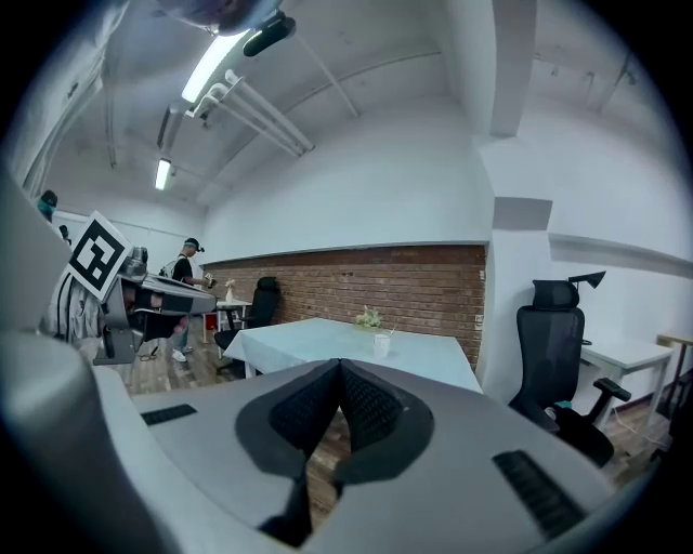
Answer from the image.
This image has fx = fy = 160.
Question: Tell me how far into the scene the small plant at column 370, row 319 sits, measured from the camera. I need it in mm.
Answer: 1163 millimetres.

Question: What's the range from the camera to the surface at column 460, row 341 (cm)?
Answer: 97.2 centimetres.

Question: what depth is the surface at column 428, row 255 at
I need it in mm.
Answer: 1146 millimetres.

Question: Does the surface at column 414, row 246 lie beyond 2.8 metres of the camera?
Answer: No.

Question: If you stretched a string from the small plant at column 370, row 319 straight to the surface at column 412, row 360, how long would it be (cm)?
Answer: 52.8 centimetres.

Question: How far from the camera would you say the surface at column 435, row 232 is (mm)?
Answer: 1010 millimetres.

